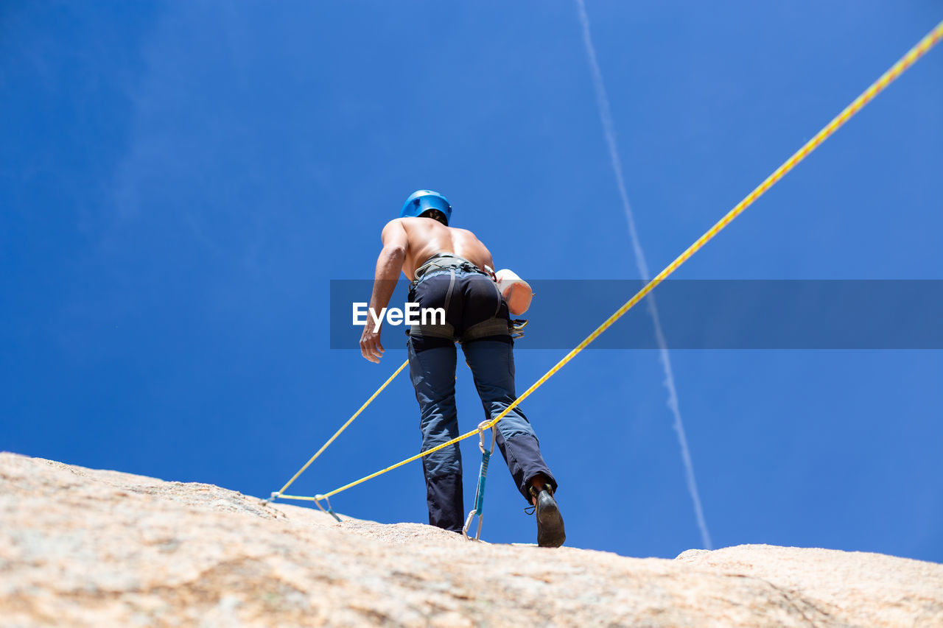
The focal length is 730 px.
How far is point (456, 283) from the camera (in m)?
3.329
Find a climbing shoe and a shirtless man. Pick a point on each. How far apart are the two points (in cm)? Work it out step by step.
Climbing shoe: pixel (548, 519), depth ≈ 270.0 cm
Shirtless man: pixel (434, 356), depth ≈ 329.5 cm
Offset in the image plane ≈ 72.0 cm
Depth offset = 329.5 - 270.0 = 59.5 cm
Straight-line distance = √(offset in the image plane² + depth offset²) = √(72.0² + 59.5²) = 93.4 cm
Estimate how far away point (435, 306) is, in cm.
330.3
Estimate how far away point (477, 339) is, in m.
3.363
